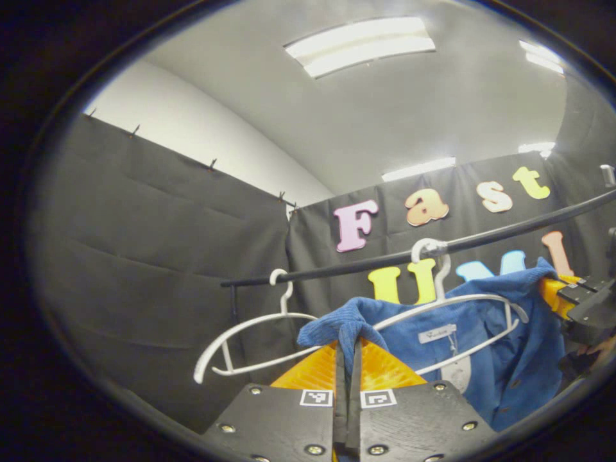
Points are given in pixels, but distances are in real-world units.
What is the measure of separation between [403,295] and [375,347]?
90.6 cm

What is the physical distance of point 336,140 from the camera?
8.108ft

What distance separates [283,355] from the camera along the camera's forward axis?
1004mm

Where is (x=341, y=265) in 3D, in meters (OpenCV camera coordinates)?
(0.055, 0.067, 0.337)

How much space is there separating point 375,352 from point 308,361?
0.04 m

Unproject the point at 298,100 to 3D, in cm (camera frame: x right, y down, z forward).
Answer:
(-18.1, -168.8, 191.2)

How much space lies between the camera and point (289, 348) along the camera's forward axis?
41.03 inches

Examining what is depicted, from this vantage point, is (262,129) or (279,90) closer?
(279,90)

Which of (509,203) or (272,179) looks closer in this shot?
(509,203)

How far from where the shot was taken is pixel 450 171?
1.06m

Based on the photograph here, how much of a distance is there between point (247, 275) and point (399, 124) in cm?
243.2

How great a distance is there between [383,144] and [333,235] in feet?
6.26

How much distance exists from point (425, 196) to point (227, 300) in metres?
1.32

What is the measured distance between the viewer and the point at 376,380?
7.1 cm

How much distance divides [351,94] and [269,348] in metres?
2.64

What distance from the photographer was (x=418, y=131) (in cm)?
203.4

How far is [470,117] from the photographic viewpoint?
150.7cm

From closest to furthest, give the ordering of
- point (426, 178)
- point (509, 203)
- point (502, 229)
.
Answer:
point (502, 229)
point (509, 203)
point (426, 178)

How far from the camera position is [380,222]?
1189mm

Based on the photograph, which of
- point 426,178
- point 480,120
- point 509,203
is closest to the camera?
point 509,203

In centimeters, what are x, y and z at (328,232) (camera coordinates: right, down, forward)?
(13.4, 1.2, 137.1)

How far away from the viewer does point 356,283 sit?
1.06 meters

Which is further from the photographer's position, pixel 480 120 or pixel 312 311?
pixel 480 120
